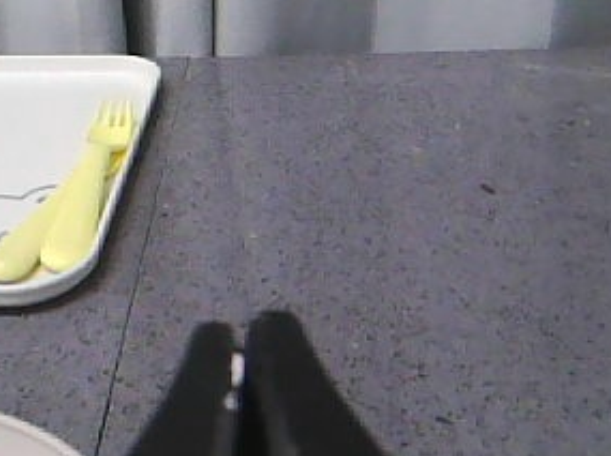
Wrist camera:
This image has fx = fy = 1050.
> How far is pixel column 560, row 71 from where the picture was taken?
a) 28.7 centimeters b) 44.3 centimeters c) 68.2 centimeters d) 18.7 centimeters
c)
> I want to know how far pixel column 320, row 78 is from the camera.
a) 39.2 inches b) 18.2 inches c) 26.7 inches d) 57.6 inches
c)
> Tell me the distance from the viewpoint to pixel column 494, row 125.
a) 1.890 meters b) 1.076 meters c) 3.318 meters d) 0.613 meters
d)
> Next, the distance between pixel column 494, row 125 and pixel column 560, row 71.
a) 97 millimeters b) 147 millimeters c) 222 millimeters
a)
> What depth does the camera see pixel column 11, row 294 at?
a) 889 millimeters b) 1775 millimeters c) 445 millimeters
c)
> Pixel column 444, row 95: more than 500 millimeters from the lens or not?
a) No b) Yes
b)
